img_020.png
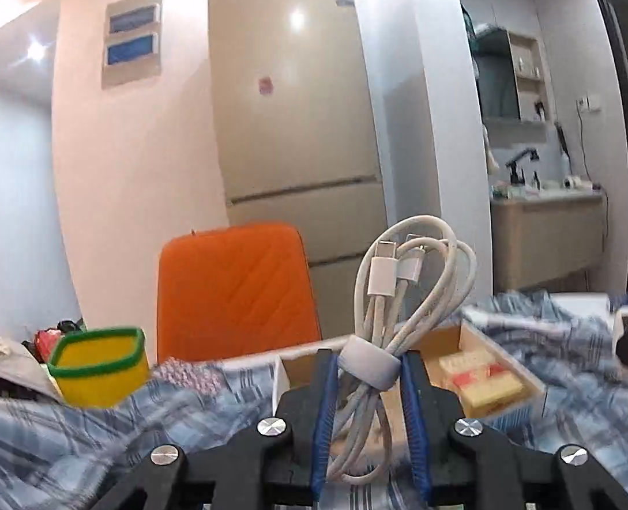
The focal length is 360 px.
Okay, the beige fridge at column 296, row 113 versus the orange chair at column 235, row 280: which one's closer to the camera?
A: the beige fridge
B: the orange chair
B
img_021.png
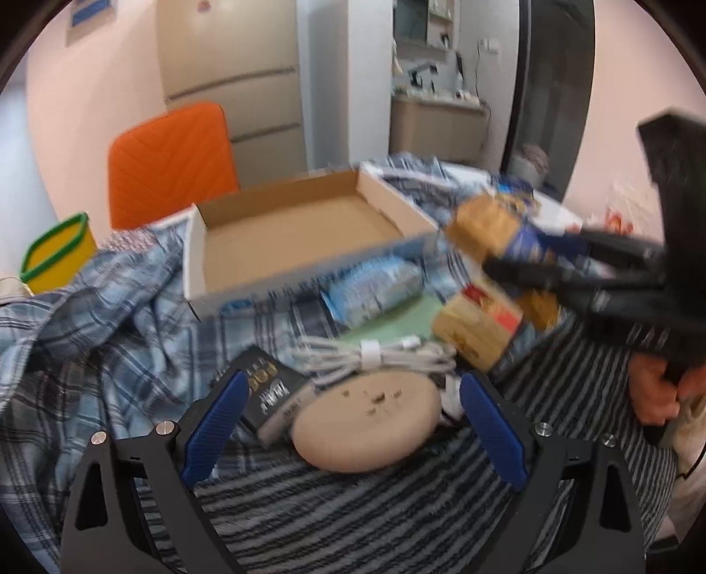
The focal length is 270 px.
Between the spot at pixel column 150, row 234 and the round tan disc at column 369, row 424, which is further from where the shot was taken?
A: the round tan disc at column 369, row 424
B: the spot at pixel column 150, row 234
B
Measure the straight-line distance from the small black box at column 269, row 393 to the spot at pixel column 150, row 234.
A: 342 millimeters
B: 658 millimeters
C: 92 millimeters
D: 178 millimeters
A
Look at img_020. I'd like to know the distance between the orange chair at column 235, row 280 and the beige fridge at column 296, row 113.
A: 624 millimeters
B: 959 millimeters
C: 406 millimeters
A
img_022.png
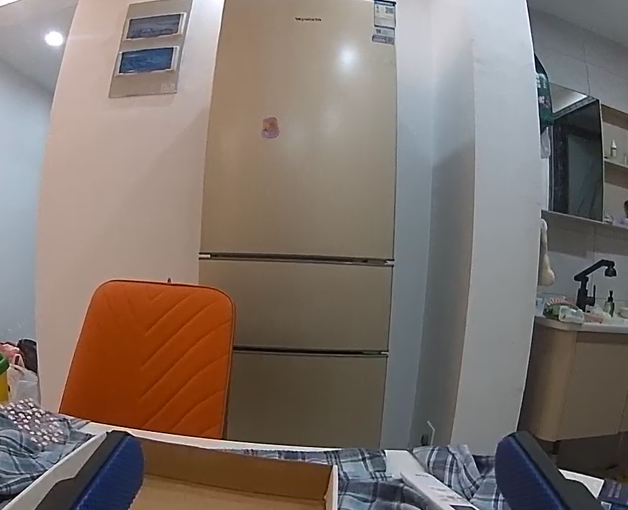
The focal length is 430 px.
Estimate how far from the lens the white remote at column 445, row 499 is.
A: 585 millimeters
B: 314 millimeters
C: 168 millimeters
B
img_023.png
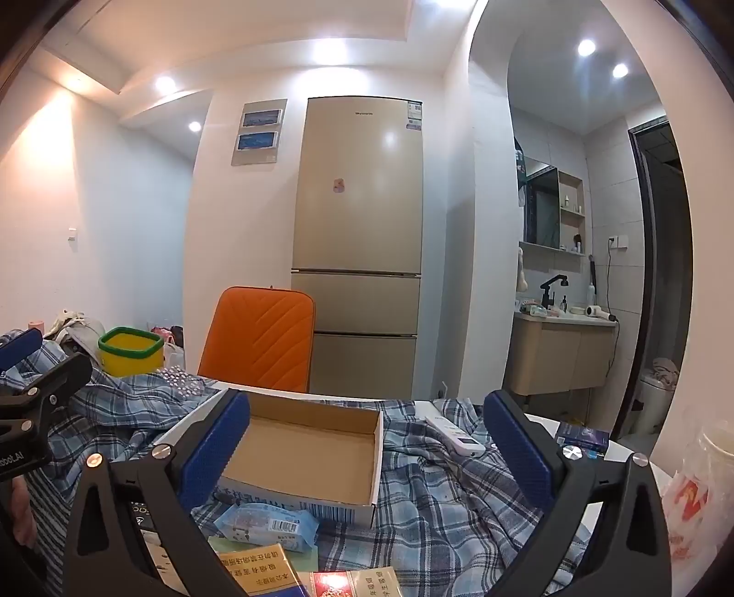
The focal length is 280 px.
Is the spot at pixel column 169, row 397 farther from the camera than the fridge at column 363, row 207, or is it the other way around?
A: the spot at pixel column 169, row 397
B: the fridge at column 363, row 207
B
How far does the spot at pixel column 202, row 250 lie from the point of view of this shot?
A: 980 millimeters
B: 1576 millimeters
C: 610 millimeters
B
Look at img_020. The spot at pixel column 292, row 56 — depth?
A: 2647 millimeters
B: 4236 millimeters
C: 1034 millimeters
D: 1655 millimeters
C
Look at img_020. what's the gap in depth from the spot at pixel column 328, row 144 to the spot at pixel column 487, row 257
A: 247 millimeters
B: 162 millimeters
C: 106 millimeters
A
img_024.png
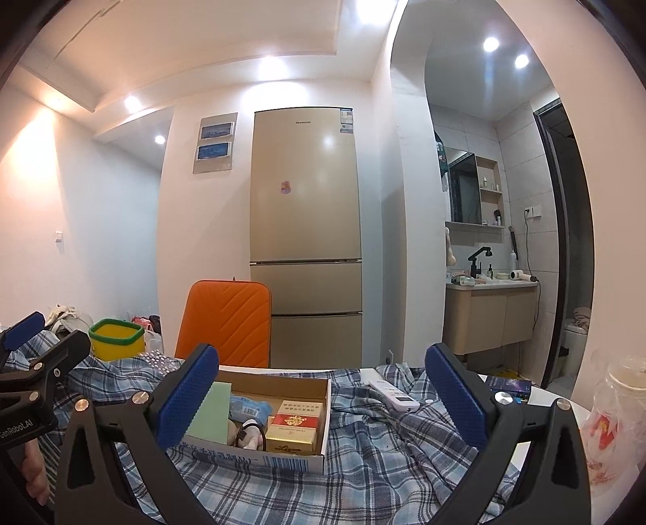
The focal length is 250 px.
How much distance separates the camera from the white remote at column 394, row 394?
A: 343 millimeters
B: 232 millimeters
A
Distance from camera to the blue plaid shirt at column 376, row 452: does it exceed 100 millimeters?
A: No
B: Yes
B
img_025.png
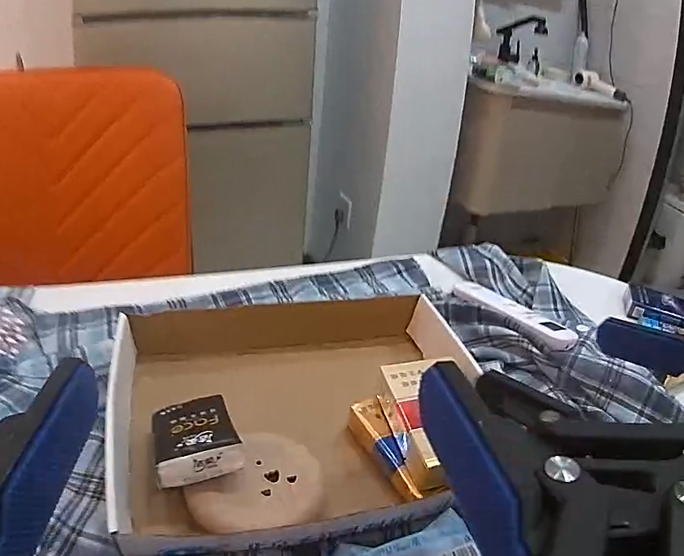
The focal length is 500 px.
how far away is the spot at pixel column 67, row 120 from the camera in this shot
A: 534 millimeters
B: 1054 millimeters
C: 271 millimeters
A
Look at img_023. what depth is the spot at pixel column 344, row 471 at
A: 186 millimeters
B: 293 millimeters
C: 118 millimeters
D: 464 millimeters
B
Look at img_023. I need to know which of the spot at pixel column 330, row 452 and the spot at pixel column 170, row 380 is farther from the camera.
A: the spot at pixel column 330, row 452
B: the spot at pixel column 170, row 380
B
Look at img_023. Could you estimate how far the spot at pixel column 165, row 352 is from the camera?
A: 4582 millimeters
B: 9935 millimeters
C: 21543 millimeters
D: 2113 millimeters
D
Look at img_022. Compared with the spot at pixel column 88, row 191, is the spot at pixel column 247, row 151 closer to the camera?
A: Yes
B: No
A
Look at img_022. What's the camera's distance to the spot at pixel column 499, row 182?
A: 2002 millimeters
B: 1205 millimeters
B
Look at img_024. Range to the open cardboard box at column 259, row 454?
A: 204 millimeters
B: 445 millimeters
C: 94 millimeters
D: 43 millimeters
A
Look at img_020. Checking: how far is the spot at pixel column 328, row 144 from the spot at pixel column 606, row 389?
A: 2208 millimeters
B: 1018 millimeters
B
